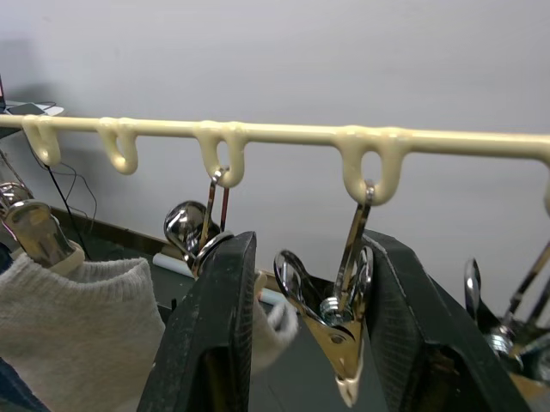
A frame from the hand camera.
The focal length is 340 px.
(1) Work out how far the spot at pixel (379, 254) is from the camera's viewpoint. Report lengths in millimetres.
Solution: 80
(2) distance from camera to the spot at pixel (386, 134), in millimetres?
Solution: 83
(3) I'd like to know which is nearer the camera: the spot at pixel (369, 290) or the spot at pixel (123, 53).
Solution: spot at pixel (369, 290)
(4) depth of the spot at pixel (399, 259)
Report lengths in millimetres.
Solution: 76
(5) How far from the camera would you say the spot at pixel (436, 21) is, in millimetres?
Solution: 646
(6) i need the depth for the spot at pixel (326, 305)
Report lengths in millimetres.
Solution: 89
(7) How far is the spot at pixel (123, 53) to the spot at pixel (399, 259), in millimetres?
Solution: 983
